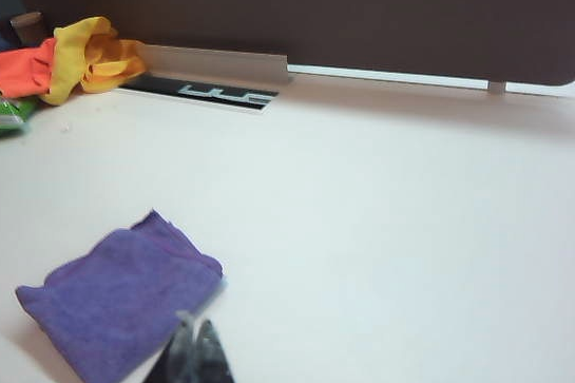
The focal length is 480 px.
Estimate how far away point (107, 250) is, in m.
0.51
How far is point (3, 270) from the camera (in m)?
0.56
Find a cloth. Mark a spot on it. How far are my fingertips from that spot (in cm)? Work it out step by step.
Where the fingertips would meet: pixel (198, 324), depth ≈ 9.6 cm
Cloth: pixel (122, 295), depth ≈ 47.4 cm
Ahead = object depth - fingertip depth = 47.4 - 9.6 = 37.8 cm
Right of the fingertips ≈ -11.0 cm
Down from the fingertips ≈ 11.9 cm
Total distance = sqrt(ahead^2 + right^2 + down^2) = sqrt(37.8^2 + (-11.0)^2 + 11.9^2) = 41.1 cm
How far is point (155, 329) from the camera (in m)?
0.42
